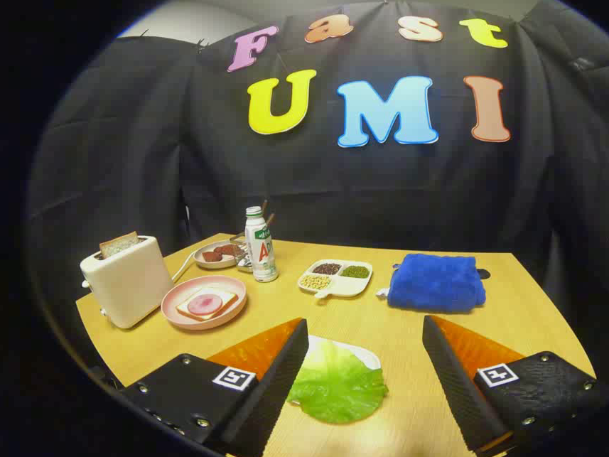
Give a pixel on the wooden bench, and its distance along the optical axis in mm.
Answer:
(531,305), 261 mm

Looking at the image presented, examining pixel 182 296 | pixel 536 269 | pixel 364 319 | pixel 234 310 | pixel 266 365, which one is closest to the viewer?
pixel 266 365

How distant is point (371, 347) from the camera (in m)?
0.30

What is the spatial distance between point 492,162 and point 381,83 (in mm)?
504

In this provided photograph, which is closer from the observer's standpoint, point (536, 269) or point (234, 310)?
point (234, 310)

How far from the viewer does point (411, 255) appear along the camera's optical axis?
47.7 centimetres

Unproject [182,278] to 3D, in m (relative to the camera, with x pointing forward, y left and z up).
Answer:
(0.614, 0.377, -0.162)

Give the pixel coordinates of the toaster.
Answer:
[126, 281]

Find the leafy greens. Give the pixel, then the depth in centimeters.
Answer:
(338, 383), 22.3 centimeters

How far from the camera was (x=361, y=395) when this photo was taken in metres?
0.20

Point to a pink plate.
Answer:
[180, 317]

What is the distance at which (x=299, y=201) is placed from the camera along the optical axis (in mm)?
880

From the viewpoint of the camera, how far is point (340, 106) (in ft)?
2.37

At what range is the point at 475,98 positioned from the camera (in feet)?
1.64

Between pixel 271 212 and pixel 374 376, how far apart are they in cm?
79.5

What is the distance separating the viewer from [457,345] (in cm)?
8.3

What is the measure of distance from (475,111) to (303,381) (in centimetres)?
91.2

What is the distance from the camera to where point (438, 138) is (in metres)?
0.61

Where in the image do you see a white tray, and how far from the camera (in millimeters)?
(367,353), 274 millimeters

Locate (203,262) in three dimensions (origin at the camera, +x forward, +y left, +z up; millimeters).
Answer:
(646, 309, -112)

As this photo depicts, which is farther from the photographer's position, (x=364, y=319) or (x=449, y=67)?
(x=449, y=67)

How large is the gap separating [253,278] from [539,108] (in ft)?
3.79

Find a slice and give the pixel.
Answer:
(118, 245)
